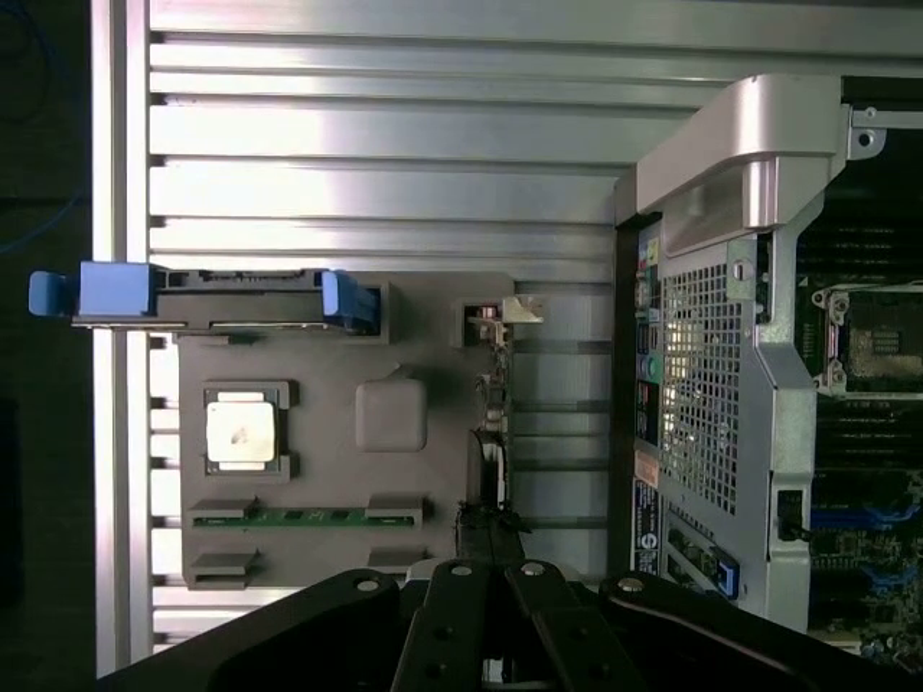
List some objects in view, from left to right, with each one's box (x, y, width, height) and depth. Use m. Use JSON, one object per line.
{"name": "green RAM stick", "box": [193, 507, 221, 21], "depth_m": 0.358}
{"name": "CPU processor", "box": [203, 382, 90, 100], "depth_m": 0.355}
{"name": "silver computer case", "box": [616, 75, 271, 555], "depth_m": 0.257}
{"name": "metal bracket", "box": [727, 239, 30, 62], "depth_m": 0.229}
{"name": "metal bracket", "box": [812, 287, 37, 109], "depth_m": 0.363}
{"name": "metal bracket", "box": [848, 127, 39, 33], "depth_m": 0.216}

